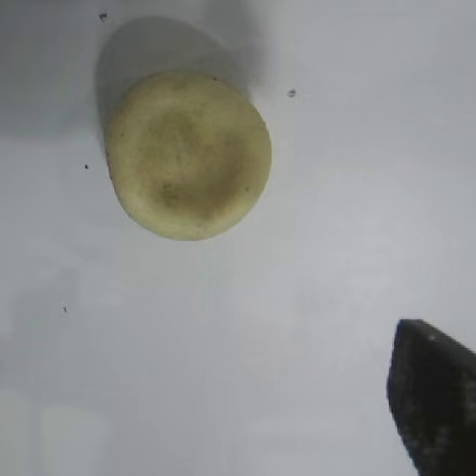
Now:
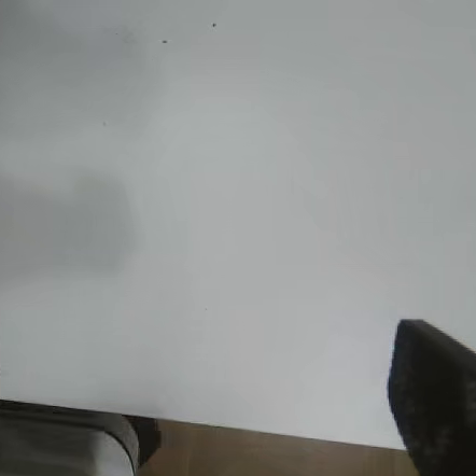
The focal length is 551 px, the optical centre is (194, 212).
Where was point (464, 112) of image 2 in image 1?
out of view
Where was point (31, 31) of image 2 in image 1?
out of view
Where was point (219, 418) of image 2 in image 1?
out of view
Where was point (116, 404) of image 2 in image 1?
out of view
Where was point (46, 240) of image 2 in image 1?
out of view
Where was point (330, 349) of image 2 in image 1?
out of view
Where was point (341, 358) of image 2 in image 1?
out of view
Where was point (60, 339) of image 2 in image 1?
out of view
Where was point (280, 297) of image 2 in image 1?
out of view
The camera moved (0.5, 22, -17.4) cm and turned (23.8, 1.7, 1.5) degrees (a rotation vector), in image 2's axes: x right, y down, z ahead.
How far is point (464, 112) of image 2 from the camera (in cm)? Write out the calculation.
Match in image 1: out of view, so can't triangulate
Depth by eye ≈ 38.5 cm
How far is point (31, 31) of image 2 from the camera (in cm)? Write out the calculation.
Match in image 1: out of view, so can't triangulate
Depth by eye ≈ 38.7 cm
